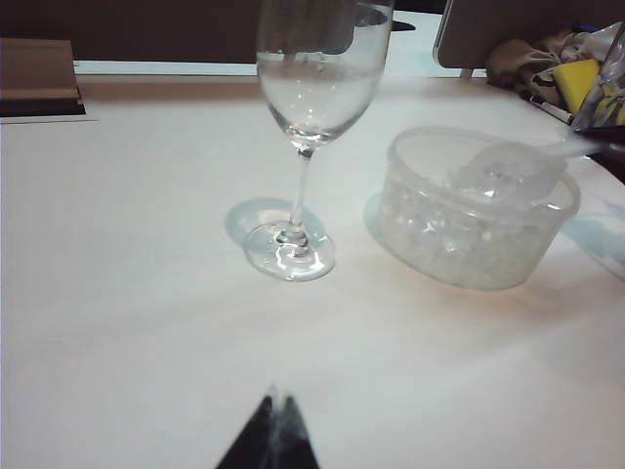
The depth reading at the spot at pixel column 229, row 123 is 534 mm.
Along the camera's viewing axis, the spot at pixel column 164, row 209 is 372 mm out.
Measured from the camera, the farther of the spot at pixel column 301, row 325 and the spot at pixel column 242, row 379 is the spot at pixel column 301, row 325.
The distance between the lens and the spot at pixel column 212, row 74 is 670 mm.
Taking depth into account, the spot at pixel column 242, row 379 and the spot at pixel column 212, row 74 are 542 mm apart.
